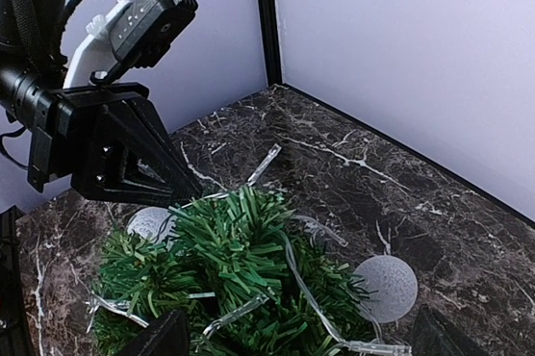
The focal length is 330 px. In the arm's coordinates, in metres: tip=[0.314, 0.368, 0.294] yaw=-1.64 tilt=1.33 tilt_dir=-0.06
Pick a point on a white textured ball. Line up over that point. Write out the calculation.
White textured ball: at (388, 276)
Spot straight below the gripper: (302, 353)
Offset right in the image ~ 0.057 m
Offset up in the image ~ 0.073 m
Image right, in the arm's axes = (cos(yaw), sin(yaw)) = (cos(-1.64), sin(-1.64)) = (-0.069, -0.998)
Image up, in the arm's axes = (-sin(yaw), cos(yaw)) = (0.998, -0.069)
Move = offset right * image right + offset up * image up = 0.057 * (-0.069, -0.998) + 0.073 * (0.998, -0.069) = (0.069, -0.062) m
Target = tip + move = (0.314, 0.368) + (0.069, -0.062) = (0.383, 0.306) m
Distance to move = sqrt(0.069**2 + (-0.062)**2) = 0.093 m
Lined up to begin with (within 0.02 m)? 0.093 >= 0.02, so no
